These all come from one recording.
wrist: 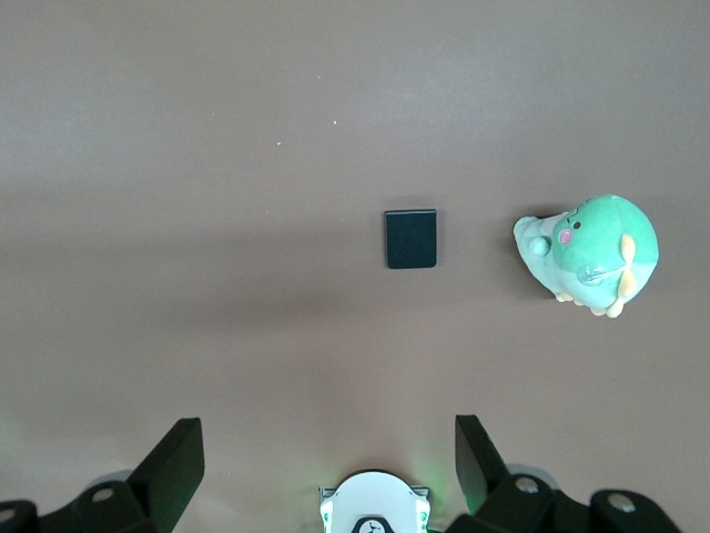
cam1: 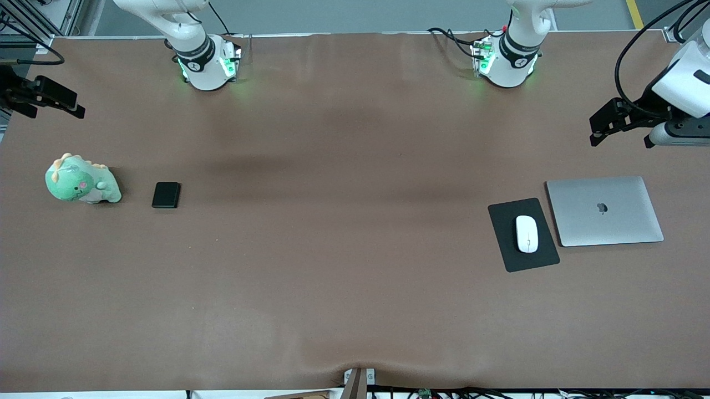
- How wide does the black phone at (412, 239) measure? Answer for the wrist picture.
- 7.2 cm
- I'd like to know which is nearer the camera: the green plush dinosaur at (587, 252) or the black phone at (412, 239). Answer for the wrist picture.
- the green plush dinosaur
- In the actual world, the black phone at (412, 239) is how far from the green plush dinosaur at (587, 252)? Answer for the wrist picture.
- 23.2 cm
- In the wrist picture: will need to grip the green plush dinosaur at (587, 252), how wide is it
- 16.0 cm
